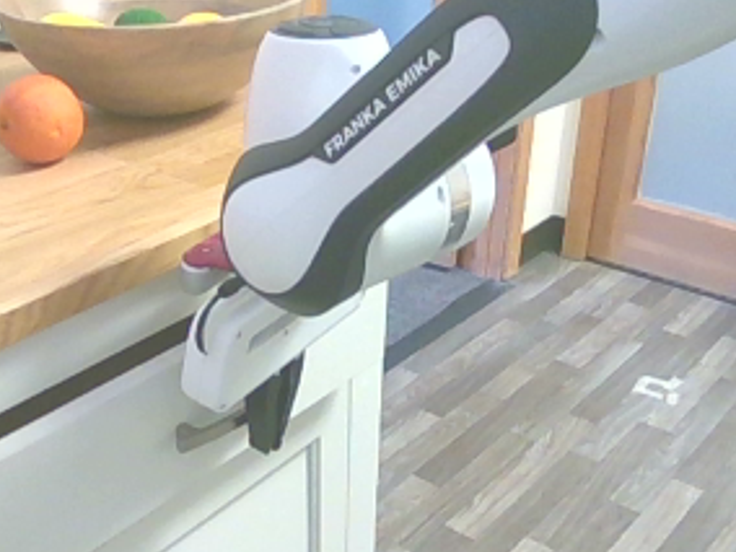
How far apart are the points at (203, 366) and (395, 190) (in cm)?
23.6
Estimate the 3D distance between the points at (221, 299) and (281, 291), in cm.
11.6
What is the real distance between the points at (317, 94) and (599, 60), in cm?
21.4
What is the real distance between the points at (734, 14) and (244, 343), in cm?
36.7
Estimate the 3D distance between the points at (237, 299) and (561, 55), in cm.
30.8
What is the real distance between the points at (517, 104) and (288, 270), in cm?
15.3
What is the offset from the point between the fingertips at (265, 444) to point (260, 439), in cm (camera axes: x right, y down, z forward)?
-0.4, -0.6, -1.3
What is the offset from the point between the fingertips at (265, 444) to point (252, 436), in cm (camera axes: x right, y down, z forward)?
-1.0, -0.7, -0.8
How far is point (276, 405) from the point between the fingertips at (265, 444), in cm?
5.5
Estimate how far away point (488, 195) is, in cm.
61.1
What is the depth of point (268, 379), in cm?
76.0
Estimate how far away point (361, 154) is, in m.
0.501
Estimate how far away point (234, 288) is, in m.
0.675
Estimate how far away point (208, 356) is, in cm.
67.9
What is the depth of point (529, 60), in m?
0.438
